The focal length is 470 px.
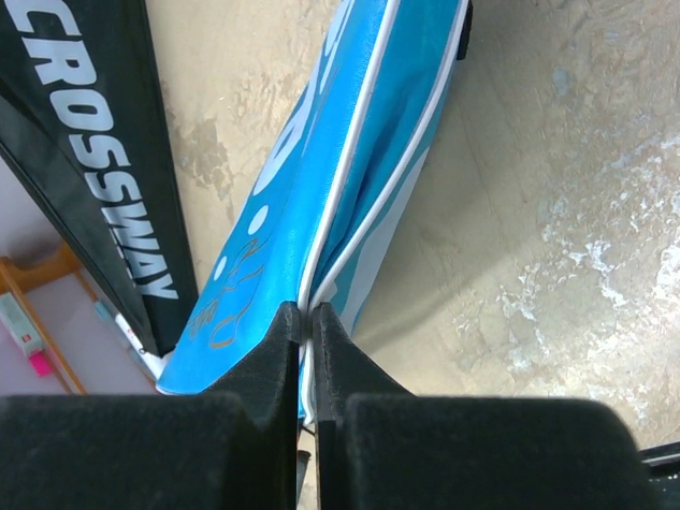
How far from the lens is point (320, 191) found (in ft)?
0.481

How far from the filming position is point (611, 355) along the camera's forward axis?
29.8 cm

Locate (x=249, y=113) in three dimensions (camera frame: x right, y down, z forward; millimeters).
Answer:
(-83, -130, 425)

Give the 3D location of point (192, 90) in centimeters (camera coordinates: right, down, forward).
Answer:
(-14.9, -16.6, 46.6)

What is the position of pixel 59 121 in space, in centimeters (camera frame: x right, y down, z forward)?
(-27.5, -13.1, 44.1)

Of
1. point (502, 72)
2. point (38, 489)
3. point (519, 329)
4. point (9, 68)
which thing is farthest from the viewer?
point (9, 68)

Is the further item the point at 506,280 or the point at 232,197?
the point at 232,197

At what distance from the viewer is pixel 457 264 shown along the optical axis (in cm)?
34.5

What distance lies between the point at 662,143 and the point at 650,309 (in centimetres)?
9.5

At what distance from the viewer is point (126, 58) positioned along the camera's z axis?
45.4 cm

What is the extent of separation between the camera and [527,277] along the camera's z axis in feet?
1.028

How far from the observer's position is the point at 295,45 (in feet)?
1.176

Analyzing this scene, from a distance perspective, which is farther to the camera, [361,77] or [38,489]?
[361,77]

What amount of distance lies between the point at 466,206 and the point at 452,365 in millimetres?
143

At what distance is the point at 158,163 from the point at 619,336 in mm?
472

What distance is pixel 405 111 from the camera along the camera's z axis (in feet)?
0.492

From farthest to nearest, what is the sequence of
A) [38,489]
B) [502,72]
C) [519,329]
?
[519,329]
[502,72]
[38,489]

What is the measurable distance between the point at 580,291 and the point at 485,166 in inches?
3.80

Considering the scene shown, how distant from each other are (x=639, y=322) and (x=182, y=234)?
49.3 centimetres

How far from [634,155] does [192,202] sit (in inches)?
17.81

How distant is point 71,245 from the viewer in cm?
52.3

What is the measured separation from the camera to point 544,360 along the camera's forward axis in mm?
332

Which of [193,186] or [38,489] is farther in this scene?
[193,186]
